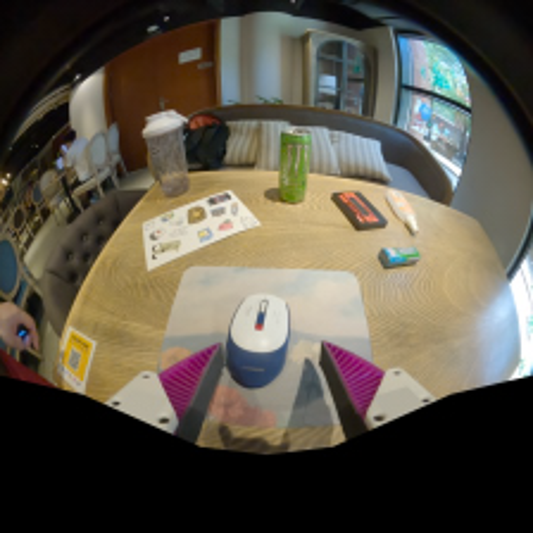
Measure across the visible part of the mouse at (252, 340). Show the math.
Real size ≈ 5.9 cm
Endpoints: (229, 340), (289, 340)
Size in the image = 289 - 229 = 60 px
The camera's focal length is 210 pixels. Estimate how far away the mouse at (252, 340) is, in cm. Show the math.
Distance = focal length · real size / size in the image = 210 · 5.9 / 60 = 20.6 cm
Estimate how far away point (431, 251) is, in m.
0.334
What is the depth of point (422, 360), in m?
0.199
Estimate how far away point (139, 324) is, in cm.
24.5
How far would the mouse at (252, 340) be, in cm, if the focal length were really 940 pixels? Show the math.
Distance = focal length · real size / size in the image = 940 · 5.9 / 60 = 92.4 cm
